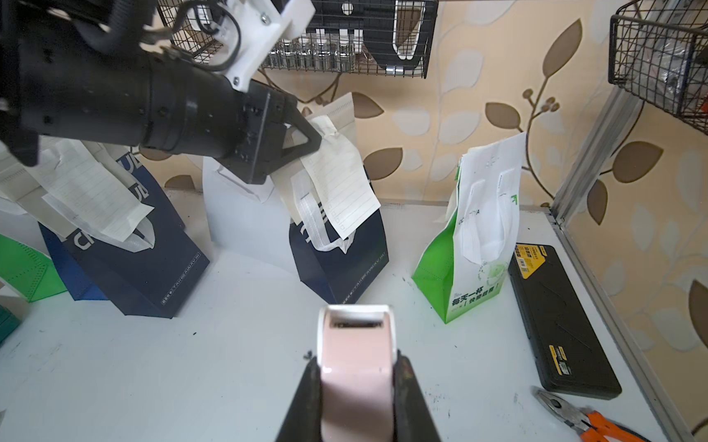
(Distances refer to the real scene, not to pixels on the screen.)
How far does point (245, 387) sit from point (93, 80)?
39.5cm

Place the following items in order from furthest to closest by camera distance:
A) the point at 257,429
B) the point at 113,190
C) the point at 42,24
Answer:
the point at 113,190
the point at 257,429
the point at 42,24

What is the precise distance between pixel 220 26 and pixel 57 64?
4.36 inches

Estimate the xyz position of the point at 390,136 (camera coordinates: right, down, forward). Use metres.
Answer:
(0.082, -0.177, 0.621)

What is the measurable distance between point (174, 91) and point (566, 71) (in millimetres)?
633

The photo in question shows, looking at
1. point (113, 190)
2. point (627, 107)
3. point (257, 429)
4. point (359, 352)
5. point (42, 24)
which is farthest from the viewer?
point (627, 107)

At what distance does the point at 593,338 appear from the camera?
426mm

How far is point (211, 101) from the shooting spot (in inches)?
8.00

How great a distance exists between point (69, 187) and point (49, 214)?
1.50 inches

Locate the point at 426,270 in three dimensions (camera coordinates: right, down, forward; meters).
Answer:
(0.124, 0.078, 0.477)

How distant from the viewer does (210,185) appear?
0.533 m

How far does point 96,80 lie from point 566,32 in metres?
0.644

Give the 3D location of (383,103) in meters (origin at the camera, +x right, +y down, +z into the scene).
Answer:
(0.061, -0.230, 0.579)

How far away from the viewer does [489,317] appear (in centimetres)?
47.1

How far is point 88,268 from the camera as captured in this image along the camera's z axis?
39.6cm

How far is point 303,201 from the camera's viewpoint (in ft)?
1.115

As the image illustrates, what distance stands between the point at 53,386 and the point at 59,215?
0.842ft

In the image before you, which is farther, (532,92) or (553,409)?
(532,92)

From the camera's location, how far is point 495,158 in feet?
1.262

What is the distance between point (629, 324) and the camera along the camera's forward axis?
45.2cm

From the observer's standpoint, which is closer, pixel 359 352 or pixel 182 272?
pixel 359 352

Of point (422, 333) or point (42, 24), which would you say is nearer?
point (42, 24)

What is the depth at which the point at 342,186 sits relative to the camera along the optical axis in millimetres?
356
